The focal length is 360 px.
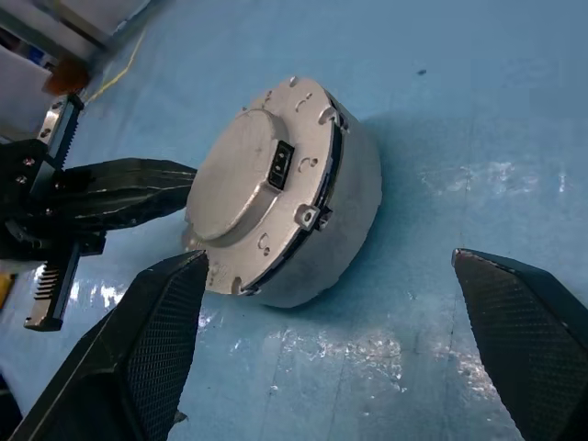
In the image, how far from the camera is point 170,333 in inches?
2.90

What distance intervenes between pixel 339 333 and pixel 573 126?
0.118m

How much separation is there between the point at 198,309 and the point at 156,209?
10.0 centimetres

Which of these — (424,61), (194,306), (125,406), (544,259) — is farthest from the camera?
(424,61)

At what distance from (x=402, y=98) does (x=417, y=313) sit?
0.358 ft

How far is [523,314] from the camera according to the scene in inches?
2.81

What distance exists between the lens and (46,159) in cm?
18.0

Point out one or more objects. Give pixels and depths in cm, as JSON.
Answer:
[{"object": "housing", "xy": [354, 203], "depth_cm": 13.8}]

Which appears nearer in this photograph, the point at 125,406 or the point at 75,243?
the point at 125,406

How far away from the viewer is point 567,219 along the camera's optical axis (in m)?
0.117

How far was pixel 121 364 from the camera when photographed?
0.058m

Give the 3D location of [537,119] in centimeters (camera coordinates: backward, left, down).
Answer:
(-13.5, -9.3, -3.9)

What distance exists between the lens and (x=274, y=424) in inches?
6.46

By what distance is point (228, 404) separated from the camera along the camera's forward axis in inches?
7.36

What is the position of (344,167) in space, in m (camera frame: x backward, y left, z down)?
(-0.132, -0.020, -0.020)

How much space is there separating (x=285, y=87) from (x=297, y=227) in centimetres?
7.6

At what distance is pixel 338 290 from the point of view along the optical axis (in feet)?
0.539

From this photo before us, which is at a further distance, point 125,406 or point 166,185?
point 166,185
